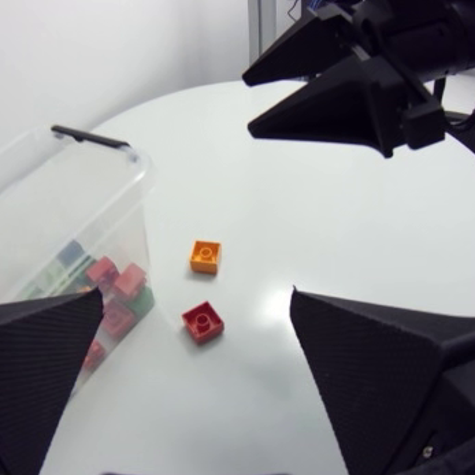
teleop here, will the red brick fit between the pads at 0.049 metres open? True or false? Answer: true
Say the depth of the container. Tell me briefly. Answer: Looks like 0.319 metres.
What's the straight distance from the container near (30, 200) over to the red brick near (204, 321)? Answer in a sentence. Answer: The distance is about 0.235 metres.
